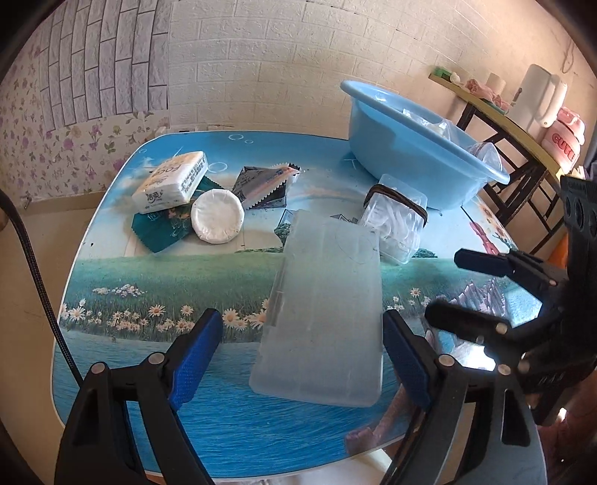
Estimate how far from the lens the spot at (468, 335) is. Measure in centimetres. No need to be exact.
Approximately 9 centimetres.
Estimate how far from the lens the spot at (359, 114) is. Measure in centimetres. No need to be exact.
Approximately 22 centimetres.
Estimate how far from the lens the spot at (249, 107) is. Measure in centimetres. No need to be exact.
Approximately 63 centimetres.
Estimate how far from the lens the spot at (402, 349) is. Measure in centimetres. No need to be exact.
Approximately 8 centimetres.
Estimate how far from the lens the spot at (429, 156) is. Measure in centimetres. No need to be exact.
Approximately 18 centimetres.
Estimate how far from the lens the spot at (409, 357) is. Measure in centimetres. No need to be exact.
Approximately 7 centimetres.
